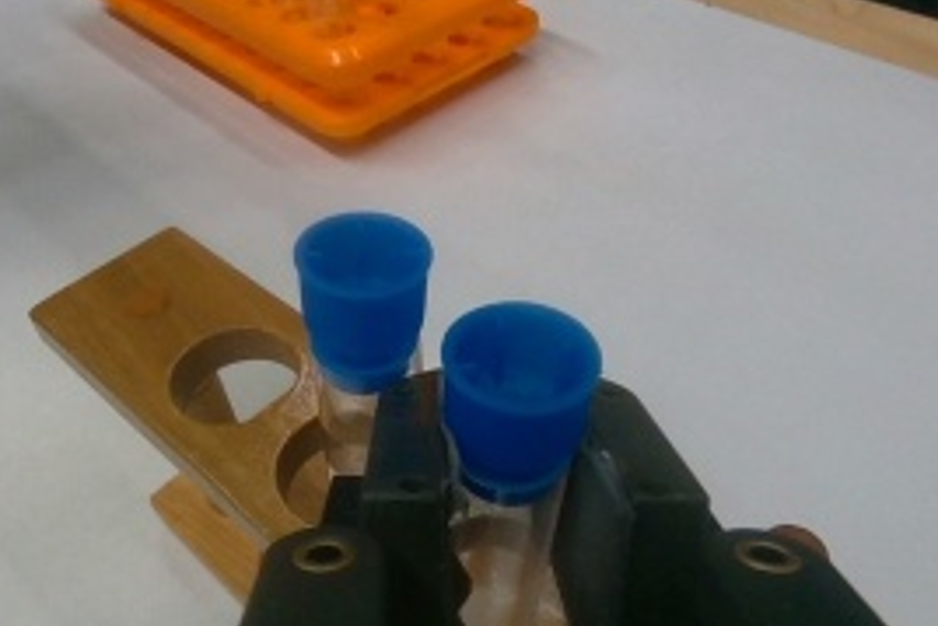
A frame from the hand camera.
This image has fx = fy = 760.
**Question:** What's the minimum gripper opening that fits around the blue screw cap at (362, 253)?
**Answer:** 1.2 centimetres

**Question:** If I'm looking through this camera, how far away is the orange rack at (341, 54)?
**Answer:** 28.5 centimetres

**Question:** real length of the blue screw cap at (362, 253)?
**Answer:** 2.0 centimetres

